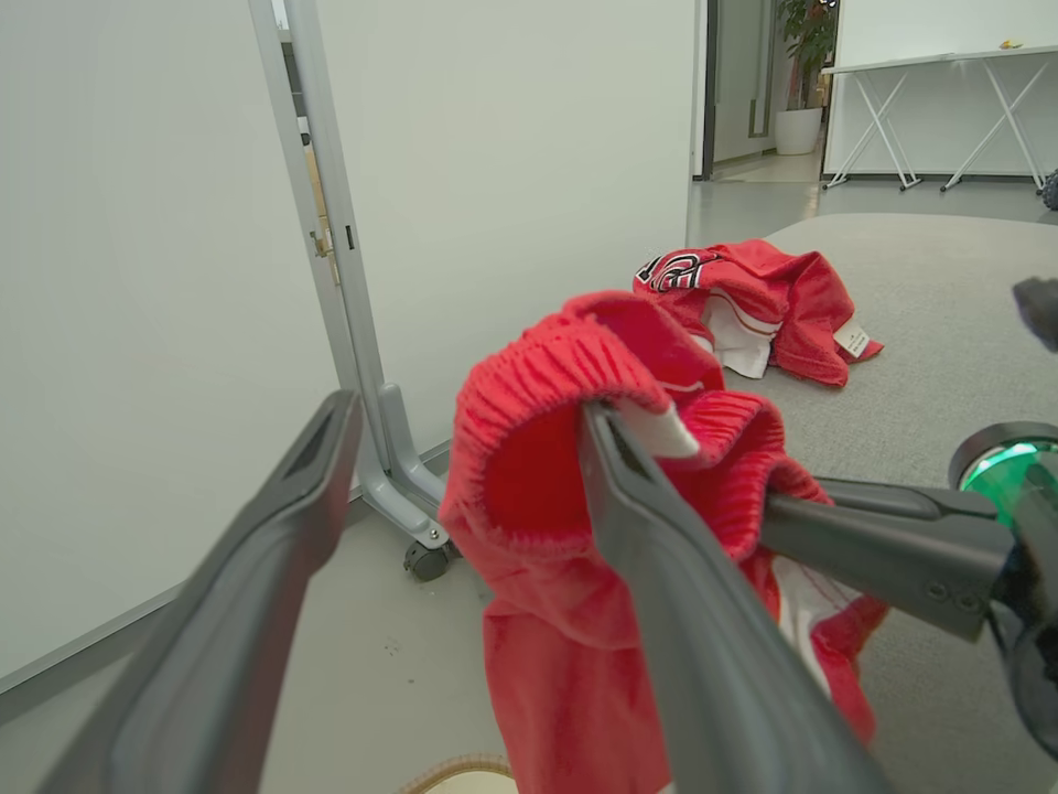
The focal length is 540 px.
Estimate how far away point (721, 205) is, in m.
3.22
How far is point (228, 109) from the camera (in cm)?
64.3
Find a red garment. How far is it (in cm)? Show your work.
Pixel: (752, 296)
Opposite edges: (699, 249), (846, 371)
Size in the image = √((846 − 699)² + (371 − 249)²) = 191 px
Physical size ≈ 15.9 cm
Distance from the camera = focal length × physical size ÷ size in the image = 540 × 15.9 ÷ 191 = 45.0 cm
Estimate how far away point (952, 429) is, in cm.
39.3
